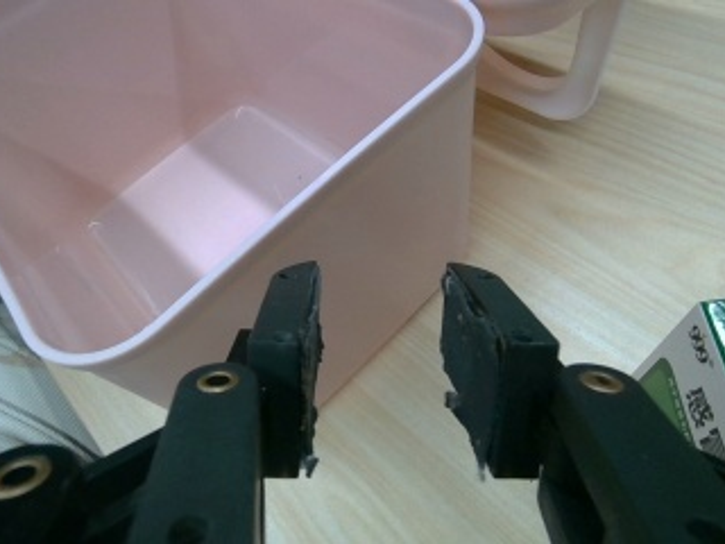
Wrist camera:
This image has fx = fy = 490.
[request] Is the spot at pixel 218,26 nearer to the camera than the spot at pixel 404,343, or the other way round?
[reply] It's the spot at pixel 404,343.
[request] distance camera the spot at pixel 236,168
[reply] Maybe 315 mm.
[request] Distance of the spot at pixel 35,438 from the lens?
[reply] Looks like 326 mm.
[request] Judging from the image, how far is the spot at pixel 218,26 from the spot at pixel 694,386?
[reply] My estimate is 294 mm.
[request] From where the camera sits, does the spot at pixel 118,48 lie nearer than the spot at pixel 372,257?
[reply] nope
